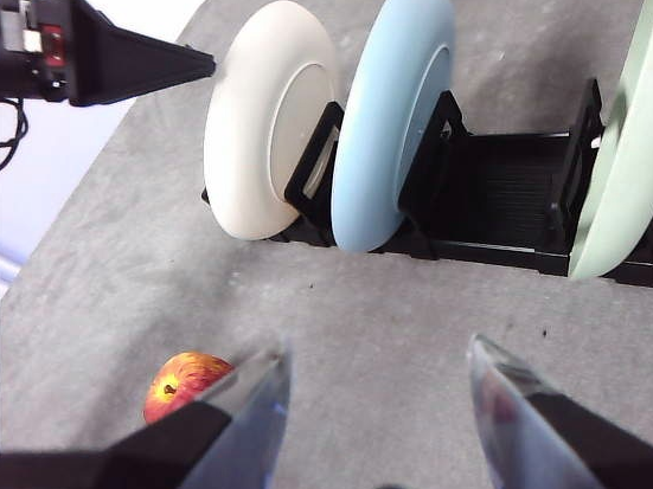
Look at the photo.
If the image were mistakenly rotated 180 degrees, which side of centre would the apple land on, left or right?
1) right
2) left
-> 1
For someone looking through this camera's viewfinder, is the apple on their right or left?
1) right
2) left
-> 2
